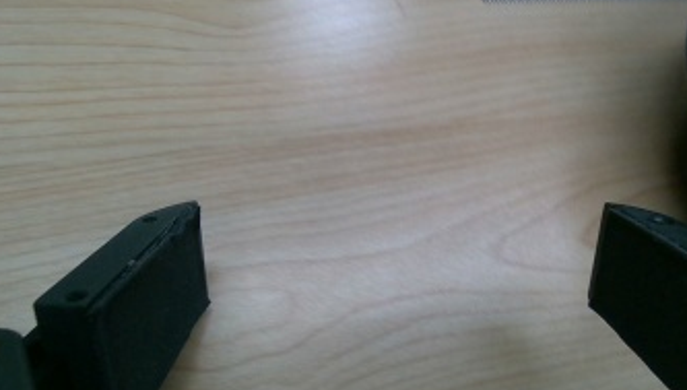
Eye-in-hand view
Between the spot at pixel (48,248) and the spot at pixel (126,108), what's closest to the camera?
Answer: spot at pixel (48,248)
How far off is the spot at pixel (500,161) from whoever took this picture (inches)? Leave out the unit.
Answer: 5.3
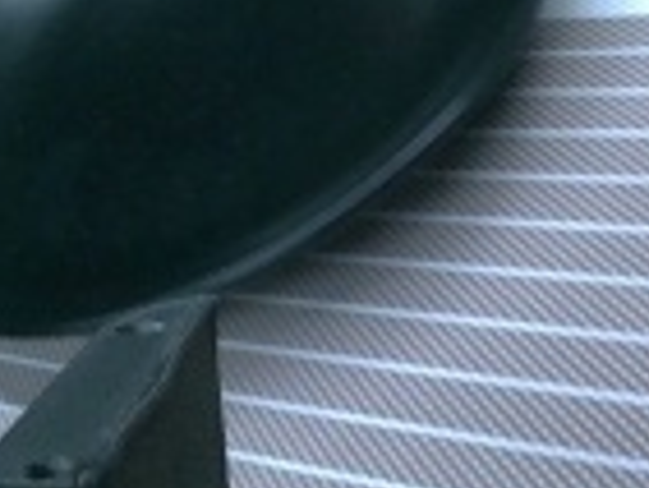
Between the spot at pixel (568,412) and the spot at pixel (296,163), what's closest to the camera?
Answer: spot at pixel (568,412)
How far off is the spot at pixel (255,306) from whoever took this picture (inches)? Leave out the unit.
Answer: 9.3
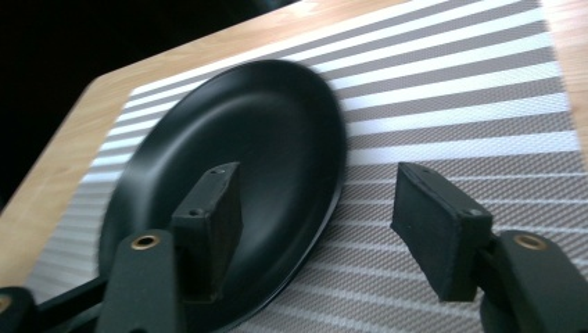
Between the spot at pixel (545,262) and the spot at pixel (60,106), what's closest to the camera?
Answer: spot at pixel (545,262)
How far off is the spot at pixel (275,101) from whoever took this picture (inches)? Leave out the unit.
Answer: 9.4
